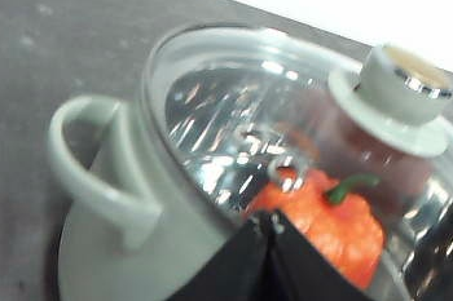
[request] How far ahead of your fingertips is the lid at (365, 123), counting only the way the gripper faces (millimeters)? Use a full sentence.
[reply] Along where the gripper points, the separation between its tips and the lid at (365, 123) is 144 millimeters.
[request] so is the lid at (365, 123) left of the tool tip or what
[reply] no
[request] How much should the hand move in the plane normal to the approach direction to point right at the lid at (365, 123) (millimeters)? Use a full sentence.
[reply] It's 47 millimeters to the right and 32 millimeters down in the gripper's frame.
